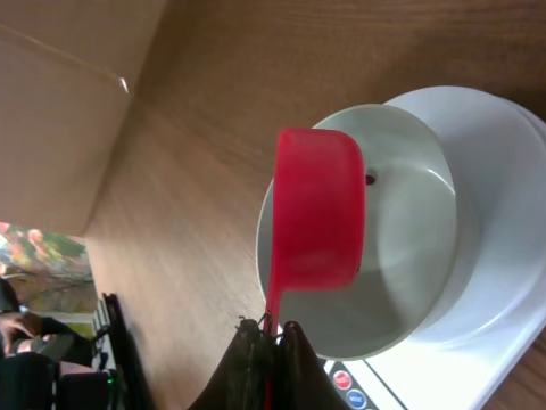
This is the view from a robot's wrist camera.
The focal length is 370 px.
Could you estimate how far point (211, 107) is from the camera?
52 cm
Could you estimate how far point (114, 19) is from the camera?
80 cm
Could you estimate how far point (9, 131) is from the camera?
79 cm
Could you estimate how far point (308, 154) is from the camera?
10 cm
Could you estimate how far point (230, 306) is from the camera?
37 cm
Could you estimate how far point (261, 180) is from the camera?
38 cm
